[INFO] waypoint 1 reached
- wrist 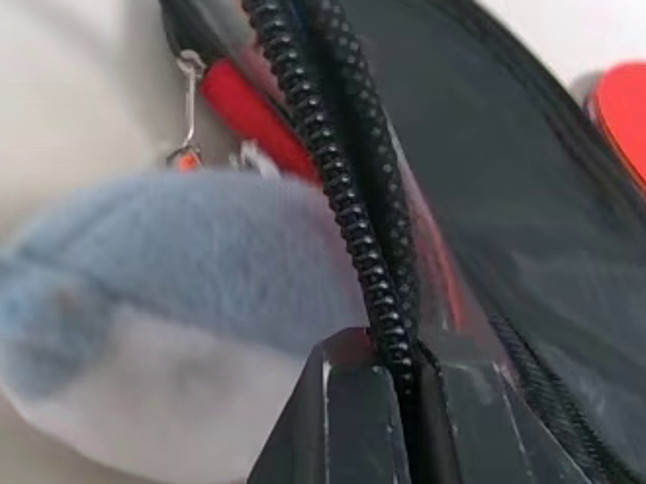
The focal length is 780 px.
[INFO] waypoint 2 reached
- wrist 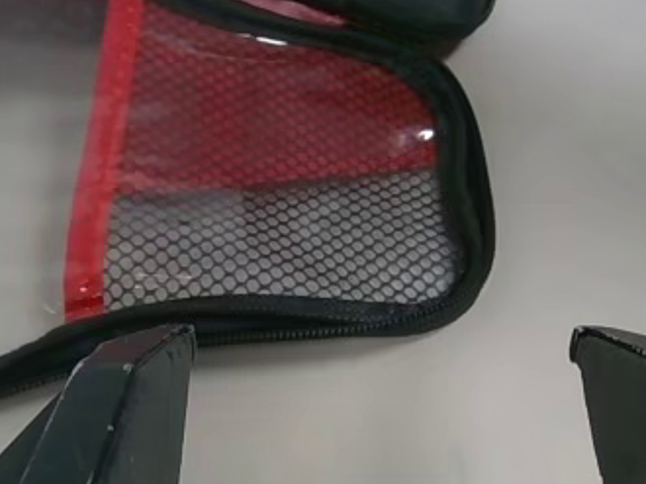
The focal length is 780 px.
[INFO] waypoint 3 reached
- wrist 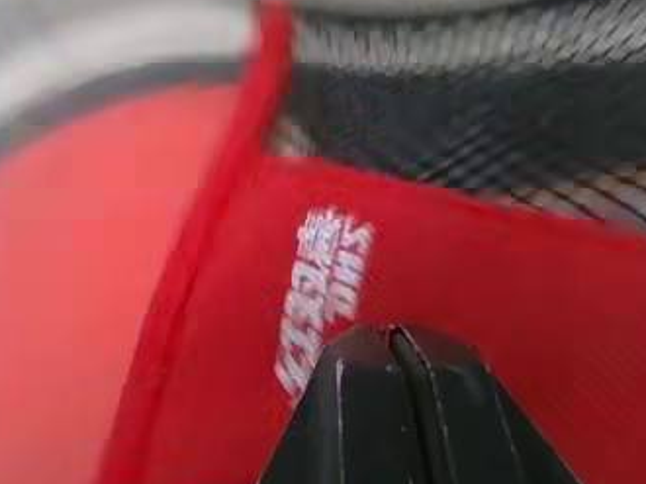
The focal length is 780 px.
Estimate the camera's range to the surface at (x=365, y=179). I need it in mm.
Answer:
128mm
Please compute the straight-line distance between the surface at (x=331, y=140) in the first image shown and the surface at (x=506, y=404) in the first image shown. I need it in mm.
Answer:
33mm
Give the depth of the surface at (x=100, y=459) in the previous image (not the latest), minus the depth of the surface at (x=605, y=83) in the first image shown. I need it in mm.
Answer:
-348mm
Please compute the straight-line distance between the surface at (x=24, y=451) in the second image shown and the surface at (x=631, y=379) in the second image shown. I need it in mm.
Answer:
65mm
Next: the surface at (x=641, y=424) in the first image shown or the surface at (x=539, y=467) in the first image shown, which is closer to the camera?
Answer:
the surface at (x=539, y=467) in the first image shown
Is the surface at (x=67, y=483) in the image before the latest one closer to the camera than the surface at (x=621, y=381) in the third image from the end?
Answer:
yes
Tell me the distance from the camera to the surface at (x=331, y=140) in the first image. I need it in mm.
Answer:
84mm
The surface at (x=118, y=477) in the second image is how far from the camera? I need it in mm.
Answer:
66mm
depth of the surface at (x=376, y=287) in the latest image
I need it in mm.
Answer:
116mm
